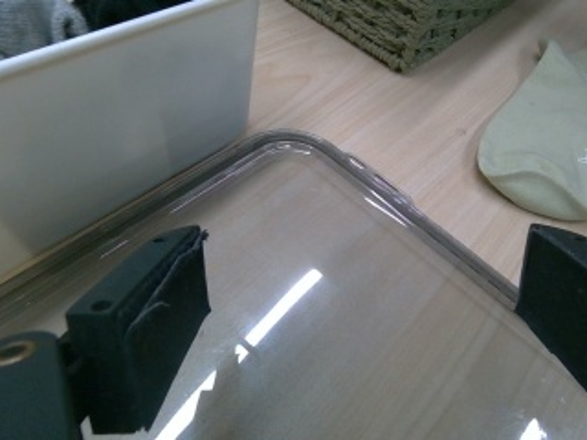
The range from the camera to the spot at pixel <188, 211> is 6.7 in.
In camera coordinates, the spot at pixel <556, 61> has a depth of 10.2 in.
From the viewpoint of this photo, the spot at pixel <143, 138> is 5.7 in away.
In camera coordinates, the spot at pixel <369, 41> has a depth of 9.5 in.
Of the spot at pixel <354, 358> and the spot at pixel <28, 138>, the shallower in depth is the spot at pixel <28, 138>.
